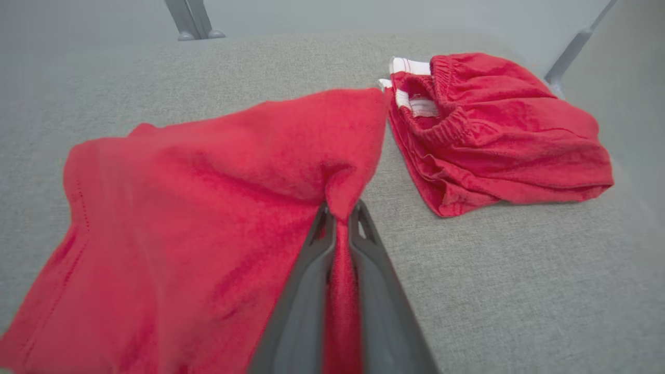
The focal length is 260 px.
nearest to cam (pixel (335, 24)|pixel (462, 89)) = pixel (462, 89)
depth reading for pixel (512, 244) (inches) = 7.3
dist pixel (462, 89) to pixel (462, 39) (inches) = 7.3
